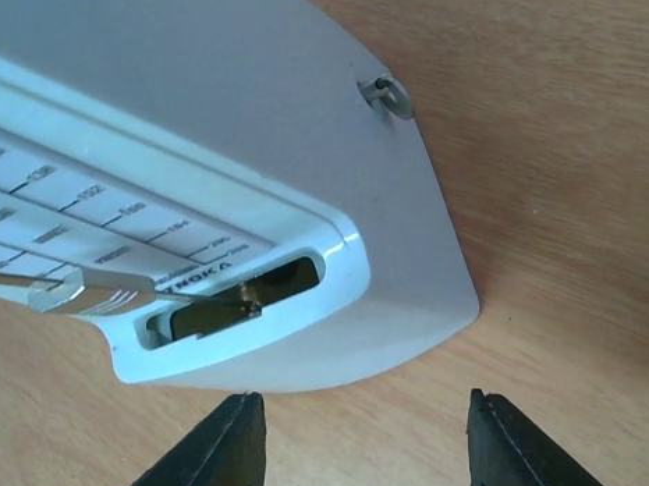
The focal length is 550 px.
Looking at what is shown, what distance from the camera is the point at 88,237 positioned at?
4.04 inches

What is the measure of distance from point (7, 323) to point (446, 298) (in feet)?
0.76

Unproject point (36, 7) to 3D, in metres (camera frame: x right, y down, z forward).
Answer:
(-0.039, -0.032, 0.075)

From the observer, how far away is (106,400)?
24.0 centimetres

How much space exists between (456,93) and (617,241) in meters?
0.07

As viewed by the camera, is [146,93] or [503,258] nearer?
[146,93]

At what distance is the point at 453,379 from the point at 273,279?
73 mm

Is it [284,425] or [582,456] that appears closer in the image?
[582,456]

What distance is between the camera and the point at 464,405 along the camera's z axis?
16.7 centimetres

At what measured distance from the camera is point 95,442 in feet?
0.79

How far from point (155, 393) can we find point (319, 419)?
0.251 feet

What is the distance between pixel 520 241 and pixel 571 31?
7.0 cm

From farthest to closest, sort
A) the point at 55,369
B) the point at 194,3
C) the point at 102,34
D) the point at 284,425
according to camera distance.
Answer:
the point at 55,369 > the point at 284,425 > the point at 194,3 > the point at 102,34

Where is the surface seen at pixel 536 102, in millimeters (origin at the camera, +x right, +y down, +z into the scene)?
(68, -45, 170)

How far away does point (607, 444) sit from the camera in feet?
0.48

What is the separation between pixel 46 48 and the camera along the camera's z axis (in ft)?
0.24

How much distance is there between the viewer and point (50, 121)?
0.255 feet

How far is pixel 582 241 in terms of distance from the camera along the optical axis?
0.16m

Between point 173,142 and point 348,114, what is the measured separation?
0.06m

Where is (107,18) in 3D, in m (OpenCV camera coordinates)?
(-0.033, -0.034, 0.085)

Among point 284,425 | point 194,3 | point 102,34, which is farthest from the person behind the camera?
point 284,425

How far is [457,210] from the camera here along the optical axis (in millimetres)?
177

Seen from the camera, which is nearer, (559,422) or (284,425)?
(559,422)
